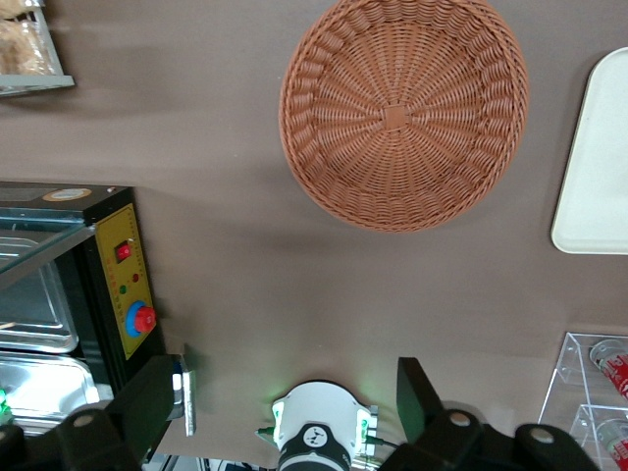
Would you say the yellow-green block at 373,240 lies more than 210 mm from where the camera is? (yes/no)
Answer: I can't spot any yellow-green block.
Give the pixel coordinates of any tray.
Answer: 594,167
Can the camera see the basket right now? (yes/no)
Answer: Yes
